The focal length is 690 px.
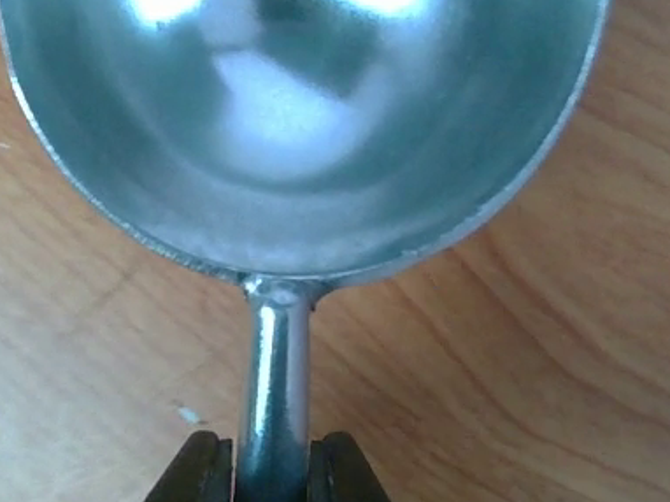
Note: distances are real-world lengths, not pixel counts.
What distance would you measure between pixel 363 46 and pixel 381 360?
0.160ft

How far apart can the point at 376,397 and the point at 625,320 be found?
0.130 ft

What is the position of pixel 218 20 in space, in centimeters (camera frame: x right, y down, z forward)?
(-1.7, -3.4, 10.0)

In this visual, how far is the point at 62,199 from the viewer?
117 millimetres

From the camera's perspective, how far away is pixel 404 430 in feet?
0.366

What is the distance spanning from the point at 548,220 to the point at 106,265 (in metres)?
0.073

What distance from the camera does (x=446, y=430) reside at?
11.1 cm

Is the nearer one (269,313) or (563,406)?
(269,313)

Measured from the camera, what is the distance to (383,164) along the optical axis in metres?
0.094

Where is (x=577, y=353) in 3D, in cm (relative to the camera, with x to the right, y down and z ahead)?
(3.7, 1.6, 10.9)

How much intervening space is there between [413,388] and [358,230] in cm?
3.5

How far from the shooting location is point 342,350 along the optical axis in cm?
11.2

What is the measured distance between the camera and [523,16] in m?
0.091

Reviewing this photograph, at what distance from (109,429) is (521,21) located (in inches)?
3.59

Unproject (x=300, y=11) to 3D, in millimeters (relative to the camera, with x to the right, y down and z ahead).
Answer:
(-5, -35, 99)

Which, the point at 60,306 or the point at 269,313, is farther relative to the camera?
the point at 60,306

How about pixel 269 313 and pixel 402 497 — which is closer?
pixel 269 313

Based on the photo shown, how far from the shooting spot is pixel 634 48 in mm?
108

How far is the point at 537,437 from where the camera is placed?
0.110 m

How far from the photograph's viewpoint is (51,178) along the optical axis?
11.7cm

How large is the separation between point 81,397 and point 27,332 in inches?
0.60
